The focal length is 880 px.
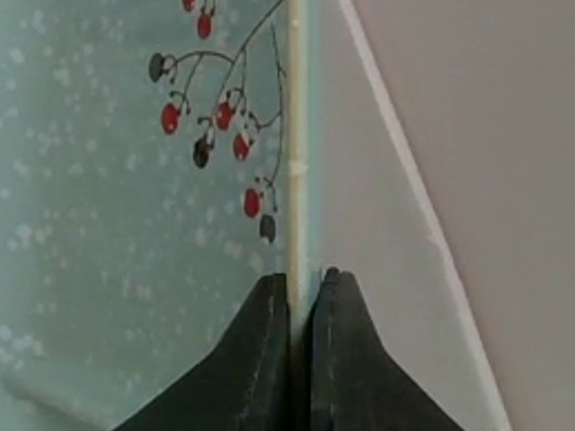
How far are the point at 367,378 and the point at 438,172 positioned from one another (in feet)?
0.74

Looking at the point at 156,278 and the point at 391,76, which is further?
the point at 391,76

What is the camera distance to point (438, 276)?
1.069 feet

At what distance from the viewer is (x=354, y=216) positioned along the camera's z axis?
0.36 meters

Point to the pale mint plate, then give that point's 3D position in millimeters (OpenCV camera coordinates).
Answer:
(118, 81), at (-37, -30, 193)

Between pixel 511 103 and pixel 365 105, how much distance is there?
7.7 centimetres

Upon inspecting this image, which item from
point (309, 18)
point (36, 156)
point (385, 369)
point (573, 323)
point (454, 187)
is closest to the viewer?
point (385, 369)

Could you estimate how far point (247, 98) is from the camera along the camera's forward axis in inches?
6.64

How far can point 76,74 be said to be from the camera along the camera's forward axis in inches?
7.91

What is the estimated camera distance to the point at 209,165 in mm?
177

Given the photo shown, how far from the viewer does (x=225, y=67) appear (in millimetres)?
173

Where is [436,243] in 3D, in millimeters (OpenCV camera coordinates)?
(55, 10, 322)

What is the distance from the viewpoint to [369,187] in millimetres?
348

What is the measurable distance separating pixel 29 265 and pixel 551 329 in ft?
0.55

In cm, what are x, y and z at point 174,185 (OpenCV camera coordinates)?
(-2.3, -0.6, 18.3)

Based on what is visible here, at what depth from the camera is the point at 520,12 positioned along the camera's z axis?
10.17 inches

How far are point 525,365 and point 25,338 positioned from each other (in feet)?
0.56

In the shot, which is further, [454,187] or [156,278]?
[454,187]
